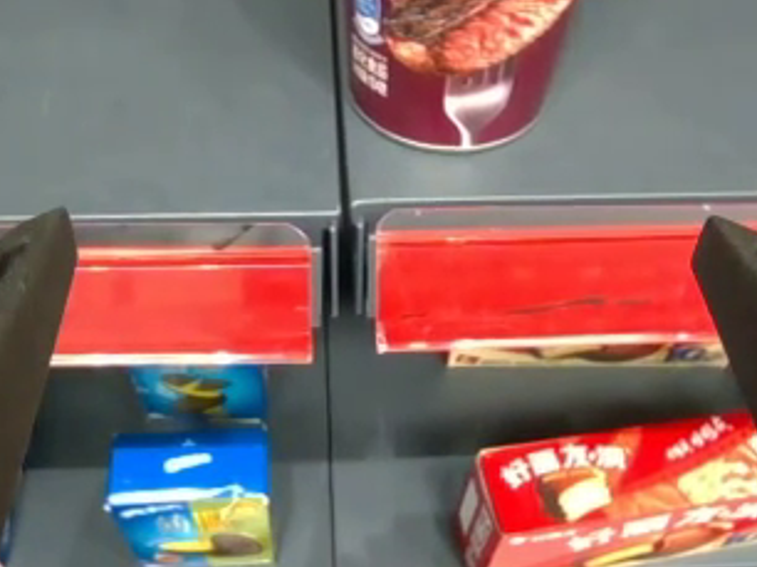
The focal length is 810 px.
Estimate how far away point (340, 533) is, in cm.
59.5
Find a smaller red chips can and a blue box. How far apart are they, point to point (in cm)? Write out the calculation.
Smaller red chips can: at (597, 501), depth: about 49.6 cm
Blue box: at (191, 476), depth: about 48.9 cm
Gap in the image plane: about 24.9 cm
Depth gap = 49.6 - 48.9 = 0.7 cm
Total distance = sqrt(gap in the image plane^2 + depth gap^2) = sqrt(24.9^2 + 0.7^2) = 24.9 cm
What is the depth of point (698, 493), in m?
0.50
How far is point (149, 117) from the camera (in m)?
0.27
